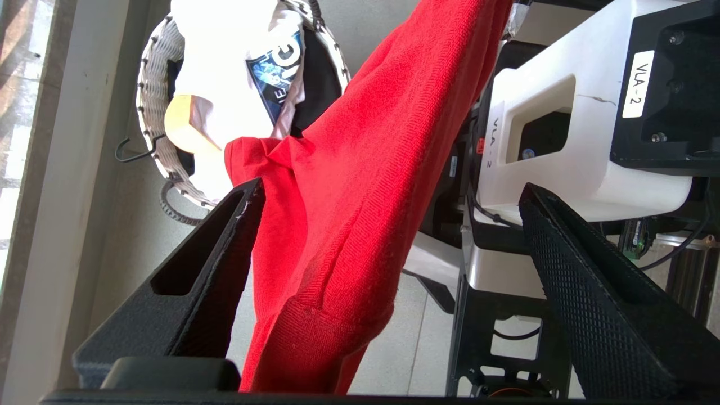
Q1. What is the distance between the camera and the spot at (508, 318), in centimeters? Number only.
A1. 47.0

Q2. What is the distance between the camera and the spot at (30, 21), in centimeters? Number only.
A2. 67.6

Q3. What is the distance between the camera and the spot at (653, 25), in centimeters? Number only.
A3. 21.8

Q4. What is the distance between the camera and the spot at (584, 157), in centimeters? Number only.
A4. 25.7

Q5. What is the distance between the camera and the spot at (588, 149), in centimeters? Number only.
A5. 25.3

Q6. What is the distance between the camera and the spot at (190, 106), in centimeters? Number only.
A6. 63.1

